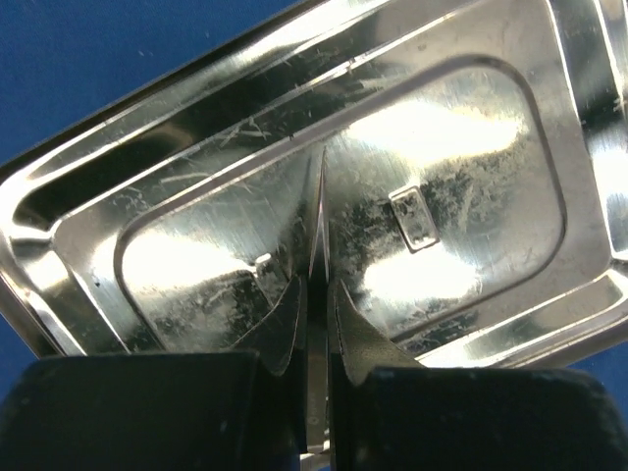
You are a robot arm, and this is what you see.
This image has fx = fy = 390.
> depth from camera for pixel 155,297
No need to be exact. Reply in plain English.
Along the camera's viewing axis, pixel 155,297 is 15 cm out.
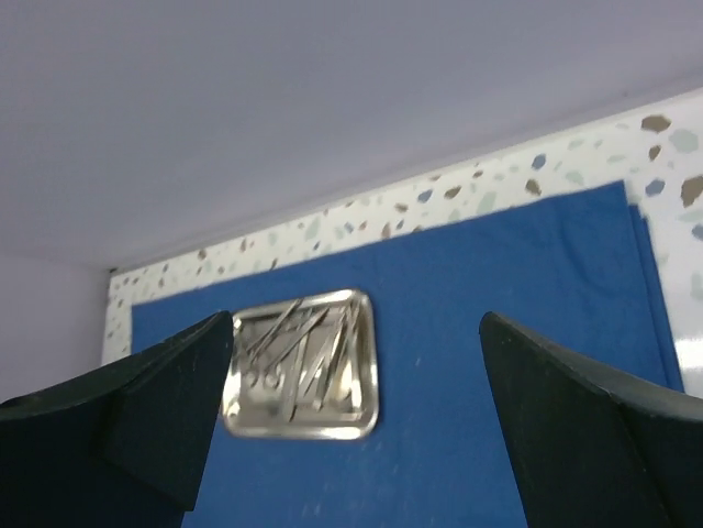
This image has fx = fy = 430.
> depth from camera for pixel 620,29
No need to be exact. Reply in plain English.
Along the camera's viewing axis, pixel 620,29 is 30 cm out.
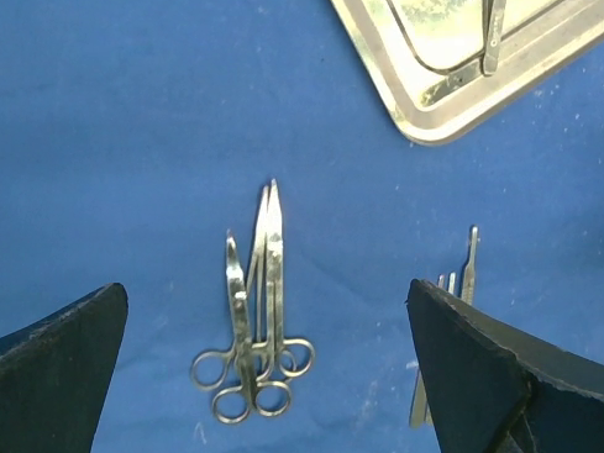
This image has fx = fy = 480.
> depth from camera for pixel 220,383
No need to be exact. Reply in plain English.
Along the camera's viewing axis, pixel 220,383 is 32 cm out.
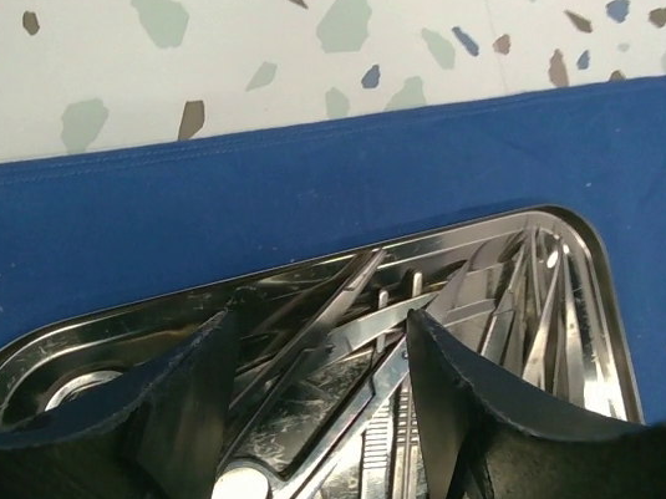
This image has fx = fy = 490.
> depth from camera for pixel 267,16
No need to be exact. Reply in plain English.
Along the camera's viewing axis, pixel 267,16 is 18 cm out.
